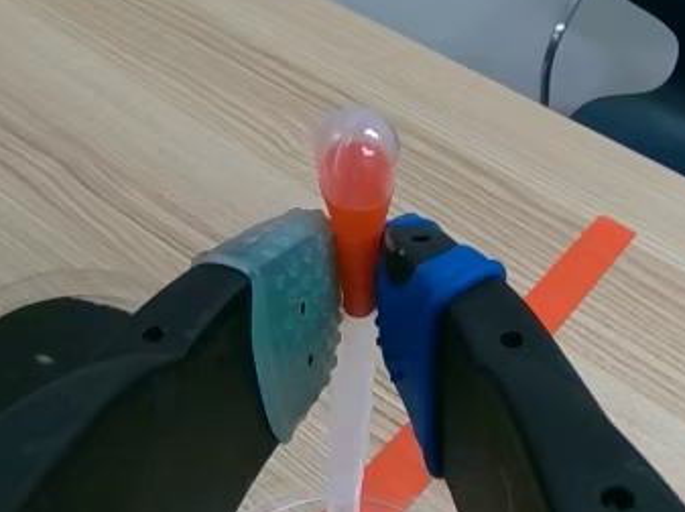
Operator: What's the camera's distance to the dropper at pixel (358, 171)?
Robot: around 101 millimeters
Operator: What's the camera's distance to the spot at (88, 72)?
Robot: around 428 millimeters
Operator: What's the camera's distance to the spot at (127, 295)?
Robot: around 316 millimeters
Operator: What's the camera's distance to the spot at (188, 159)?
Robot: around 380 millimeters
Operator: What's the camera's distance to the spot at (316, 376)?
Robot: around 117 millimeters
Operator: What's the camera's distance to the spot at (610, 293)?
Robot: around 335 millimeters
